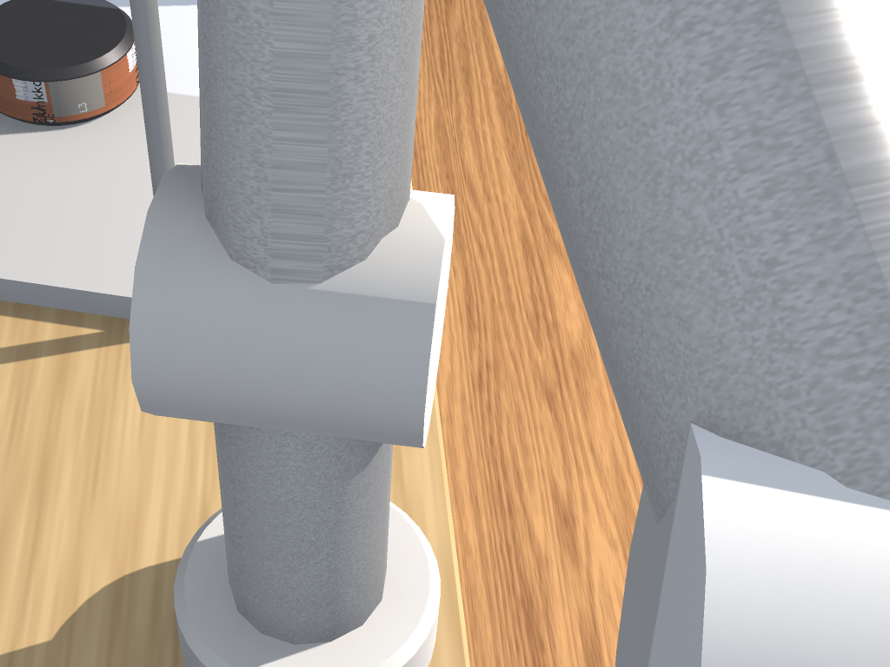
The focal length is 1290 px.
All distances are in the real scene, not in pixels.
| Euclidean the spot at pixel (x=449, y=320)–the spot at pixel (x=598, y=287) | 1413 millimetres |
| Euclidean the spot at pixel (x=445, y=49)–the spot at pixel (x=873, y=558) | 1939 millimetres |
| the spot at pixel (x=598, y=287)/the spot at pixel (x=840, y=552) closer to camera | the spot at pixel (x=840, y=552) |
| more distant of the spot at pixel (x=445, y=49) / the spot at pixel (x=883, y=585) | the spot at pixel (x=445, y=49) |
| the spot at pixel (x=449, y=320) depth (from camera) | 1589 millimetres |
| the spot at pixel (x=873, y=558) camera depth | 143 millimetres |
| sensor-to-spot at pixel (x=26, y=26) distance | 685 millimetres |
